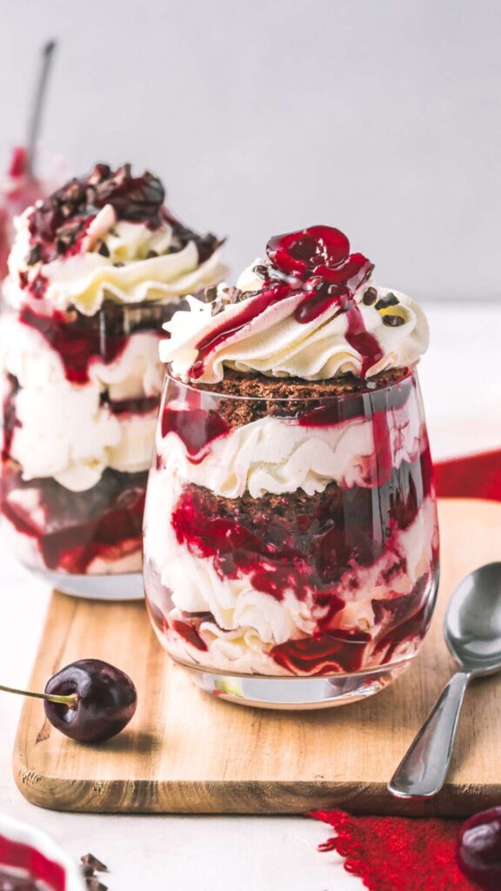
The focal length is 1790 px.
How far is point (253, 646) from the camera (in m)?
0.495
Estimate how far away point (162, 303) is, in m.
0.568
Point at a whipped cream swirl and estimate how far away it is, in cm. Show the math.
Pixel: (297, 323)
Endpoints: (160, 344), (423, 314)
Apparent size = sqrt((423 - 160)^2 + (344 - 314)^2) = 265 px
Real size: about 7.2 cm
Distance = focal length * real size / apparent size = 1790 * 7.2 / 265 = 48.6 cm
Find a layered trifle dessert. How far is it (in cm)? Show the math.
Pixel: (294, 472)
Endpoints: (283, 675), (305, 230)
Apparent size = sqrt((305 - 283)^2 + (675 - 230)^2) = 446 px
Real size: about 12.2 cm
Distance = focal length * real size / apparent size = 1790 * 12.2 / 446 = 49.0 cm
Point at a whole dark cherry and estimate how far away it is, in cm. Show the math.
Pixel: (91, 700)
Endpoints: (43, 704), (136, 698)
Apparent size = sqrt((136 - 43)^2 + (704 - 698)^2) = 93 px
Real size: about 2.6 cm
Distance = focal length * real size / apparent size = 1790 * 2.6 / 93 = 50.0 cm
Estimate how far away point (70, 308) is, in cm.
55.9
